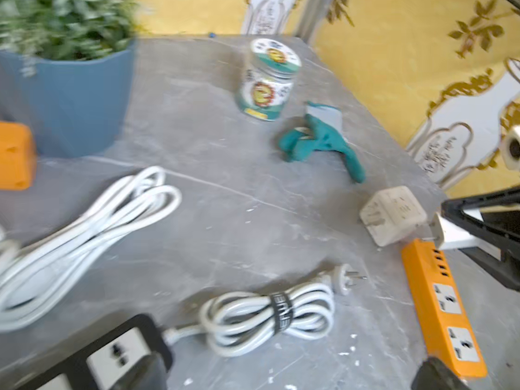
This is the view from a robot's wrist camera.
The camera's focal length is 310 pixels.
- Should an alarm that triggers when the cream adapter cube located at (x=391, y=215) is left of the gripper in the camera view stay silent?
- yes
- Camera's-eye view: which sideways move, right or left, would risk hitting the orange power strip located at (x=450, y=308)?
- right
- If they were exactly equal in size, which would fill less of the frame: the white plug located at (x=456, y=235) or the orange power strip located at (x=450, y=308)?
- the orange power strip
